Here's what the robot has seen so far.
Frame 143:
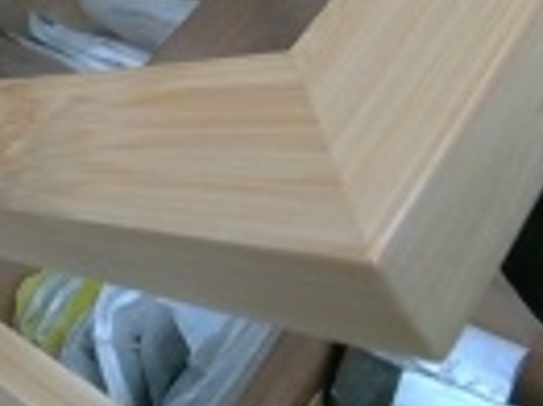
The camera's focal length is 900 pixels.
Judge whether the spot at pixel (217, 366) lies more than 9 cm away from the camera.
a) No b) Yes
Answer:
b
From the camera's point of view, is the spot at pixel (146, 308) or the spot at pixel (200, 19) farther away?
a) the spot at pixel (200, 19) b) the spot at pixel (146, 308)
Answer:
a
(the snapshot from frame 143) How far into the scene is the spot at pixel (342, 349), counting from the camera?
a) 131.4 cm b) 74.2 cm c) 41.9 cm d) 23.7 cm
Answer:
d
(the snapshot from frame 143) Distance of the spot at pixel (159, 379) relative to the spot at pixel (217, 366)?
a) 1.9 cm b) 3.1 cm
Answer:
a
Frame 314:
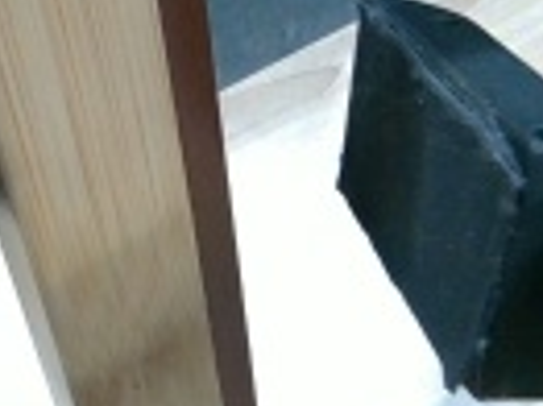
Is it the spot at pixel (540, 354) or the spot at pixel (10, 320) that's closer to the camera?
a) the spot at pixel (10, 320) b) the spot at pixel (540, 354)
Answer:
b
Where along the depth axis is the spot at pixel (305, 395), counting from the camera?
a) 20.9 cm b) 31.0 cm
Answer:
b
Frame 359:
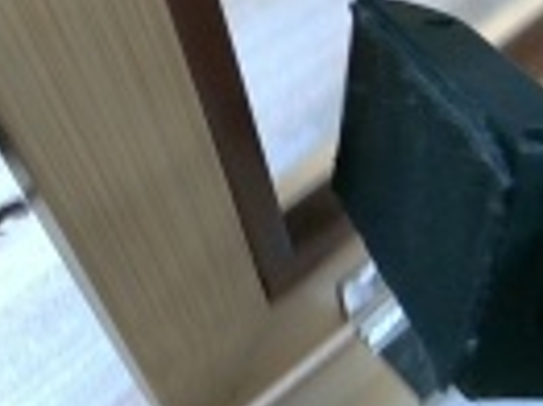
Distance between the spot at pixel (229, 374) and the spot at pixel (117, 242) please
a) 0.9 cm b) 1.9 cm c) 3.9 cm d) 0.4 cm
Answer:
c
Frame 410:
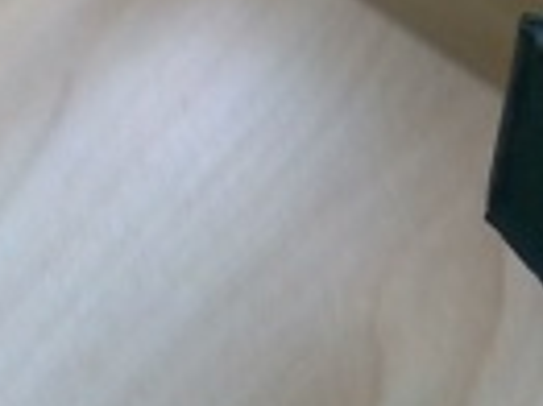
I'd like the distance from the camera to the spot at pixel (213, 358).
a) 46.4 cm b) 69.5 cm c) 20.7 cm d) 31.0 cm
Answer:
c
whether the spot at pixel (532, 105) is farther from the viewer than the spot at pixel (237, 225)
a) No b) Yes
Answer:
a
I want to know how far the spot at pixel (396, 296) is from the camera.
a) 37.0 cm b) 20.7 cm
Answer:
b
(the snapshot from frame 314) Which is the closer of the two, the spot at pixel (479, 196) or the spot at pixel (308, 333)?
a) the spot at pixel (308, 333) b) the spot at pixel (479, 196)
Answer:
b
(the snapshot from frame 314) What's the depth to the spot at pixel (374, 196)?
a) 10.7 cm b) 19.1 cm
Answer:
a
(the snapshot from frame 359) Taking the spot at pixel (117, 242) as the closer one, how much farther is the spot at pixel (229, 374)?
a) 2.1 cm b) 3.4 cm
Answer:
b
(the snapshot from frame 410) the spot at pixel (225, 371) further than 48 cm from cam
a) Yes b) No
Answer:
b
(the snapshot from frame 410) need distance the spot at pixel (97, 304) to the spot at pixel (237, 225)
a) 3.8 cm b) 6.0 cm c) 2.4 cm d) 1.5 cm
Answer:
a
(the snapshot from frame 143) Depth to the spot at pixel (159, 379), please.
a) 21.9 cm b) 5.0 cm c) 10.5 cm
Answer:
a
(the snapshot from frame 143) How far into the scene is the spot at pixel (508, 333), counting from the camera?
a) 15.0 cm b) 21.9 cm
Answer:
b
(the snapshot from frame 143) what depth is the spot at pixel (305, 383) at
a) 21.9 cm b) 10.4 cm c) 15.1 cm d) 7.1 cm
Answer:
a
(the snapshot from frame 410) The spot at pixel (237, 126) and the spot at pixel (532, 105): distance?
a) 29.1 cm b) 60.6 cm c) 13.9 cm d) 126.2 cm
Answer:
c
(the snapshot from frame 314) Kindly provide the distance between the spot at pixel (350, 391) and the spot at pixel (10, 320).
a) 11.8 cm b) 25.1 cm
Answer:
a
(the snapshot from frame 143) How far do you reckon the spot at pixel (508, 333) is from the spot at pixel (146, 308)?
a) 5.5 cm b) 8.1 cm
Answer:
b
